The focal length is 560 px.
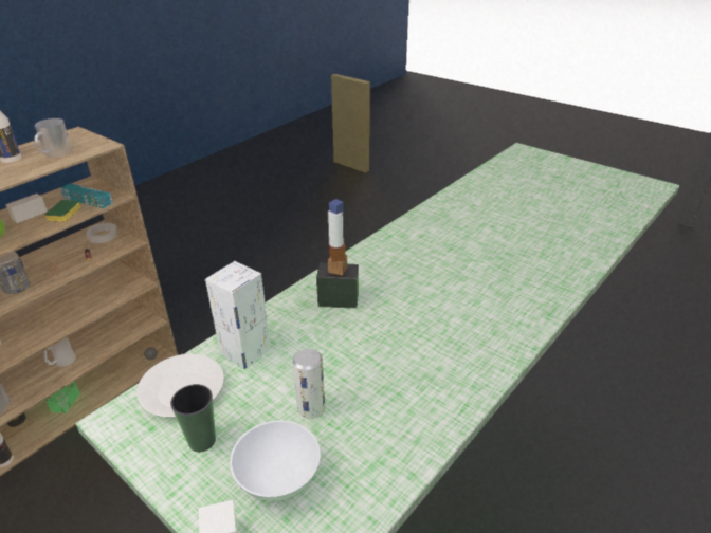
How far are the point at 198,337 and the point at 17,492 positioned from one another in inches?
33.81

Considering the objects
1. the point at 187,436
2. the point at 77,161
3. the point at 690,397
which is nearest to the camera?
the point at 187,436

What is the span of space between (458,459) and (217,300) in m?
1.189

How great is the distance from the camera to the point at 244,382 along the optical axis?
1.108 m

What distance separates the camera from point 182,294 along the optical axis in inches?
105.15

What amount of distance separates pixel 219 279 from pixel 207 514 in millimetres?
418

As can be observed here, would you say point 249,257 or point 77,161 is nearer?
point 77,161

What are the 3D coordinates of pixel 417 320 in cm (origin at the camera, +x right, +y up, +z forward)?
(13.9, -12.4, 126.0)

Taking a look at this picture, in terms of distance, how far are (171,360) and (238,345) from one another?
0.150m

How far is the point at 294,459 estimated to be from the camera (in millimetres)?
951

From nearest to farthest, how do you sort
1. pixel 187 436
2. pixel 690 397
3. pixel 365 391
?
pixel 187 436 → pixel 365 391 → pixel 690 397

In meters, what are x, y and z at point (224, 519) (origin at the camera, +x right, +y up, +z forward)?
(-0.192, -0.373, 0.813)

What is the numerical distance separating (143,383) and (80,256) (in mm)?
1040

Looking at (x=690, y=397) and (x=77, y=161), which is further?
(x=690, y=397)

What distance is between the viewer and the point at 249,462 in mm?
934

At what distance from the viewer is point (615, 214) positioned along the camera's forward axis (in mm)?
1655

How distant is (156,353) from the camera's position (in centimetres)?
227.5

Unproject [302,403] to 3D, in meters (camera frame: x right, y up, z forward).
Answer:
(-0.097, -0.249, 1.007)

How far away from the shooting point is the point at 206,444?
964 millimetres

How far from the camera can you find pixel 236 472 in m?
0.895

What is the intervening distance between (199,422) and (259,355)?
0.849 ft

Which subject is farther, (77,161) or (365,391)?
(77,161)

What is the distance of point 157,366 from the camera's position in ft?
3.665
